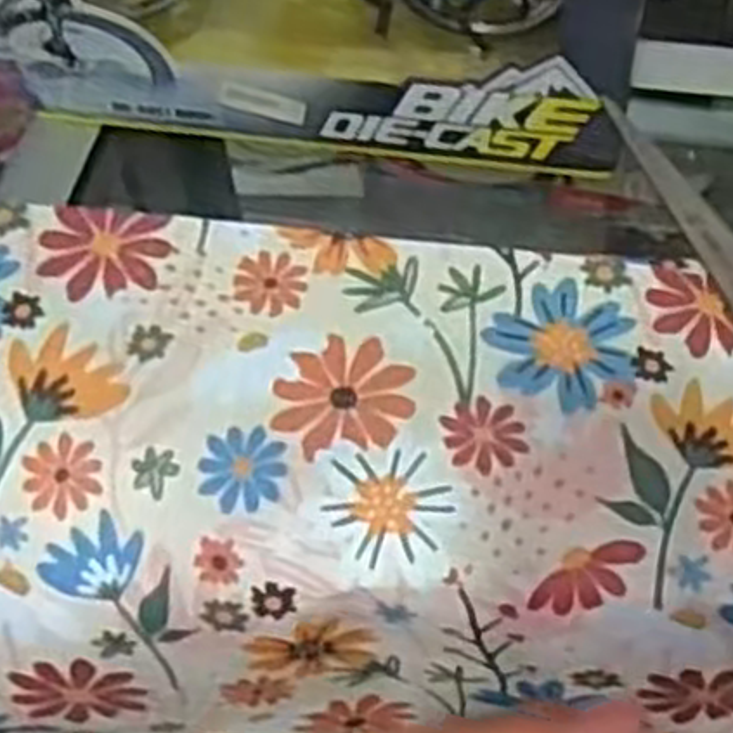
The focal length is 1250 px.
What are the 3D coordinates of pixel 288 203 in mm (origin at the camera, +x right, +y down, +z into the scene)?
(-84, -177, 1355)

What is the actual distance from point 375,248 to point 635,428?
0.071 m

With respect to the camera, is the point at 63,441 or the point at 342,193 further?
the point at 342,193

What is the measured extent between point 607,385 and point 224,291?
0.282 feet

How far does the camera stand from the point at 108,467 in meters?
0.257

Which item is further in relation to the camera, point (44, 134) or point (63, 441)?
point (44, 134)

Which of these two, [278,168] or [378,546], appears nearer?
[378,546]

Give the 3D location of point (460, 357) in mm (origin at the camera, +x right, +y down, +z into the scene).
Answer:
(20, -2, 267)

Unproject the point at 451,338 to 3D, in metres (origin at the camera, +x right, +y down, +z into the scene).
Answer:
(0.018, -0.006, 0.269)

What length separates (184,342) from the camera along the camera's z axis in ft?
0.885

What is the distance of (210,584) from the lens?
253 mm

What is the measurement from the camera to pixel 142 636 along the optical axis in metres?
0.264

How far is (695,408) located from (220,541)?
10.2 cm

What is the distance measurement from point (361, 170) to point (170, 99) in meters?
0.920

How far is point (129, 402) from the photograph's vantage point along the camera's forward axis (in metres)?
0.263

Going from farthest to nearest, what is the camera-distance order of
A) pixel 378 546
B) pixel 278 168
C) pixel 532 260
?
1. pixel 278 168
2. pixel 532 260
3. pixel 378 546

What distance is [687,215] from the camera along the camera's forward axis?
28.9cm

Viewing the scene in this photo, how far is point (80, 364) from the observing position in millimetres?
267

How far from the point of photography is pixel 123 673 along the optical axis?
0.897 ft

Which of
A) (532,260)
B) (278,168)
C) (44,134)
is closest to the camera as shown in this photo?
(532,260)

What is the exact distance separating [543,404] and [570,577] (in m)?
0.038

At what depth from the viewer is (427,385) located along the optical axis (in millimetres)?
263

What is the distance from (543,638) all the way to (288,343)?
81mm
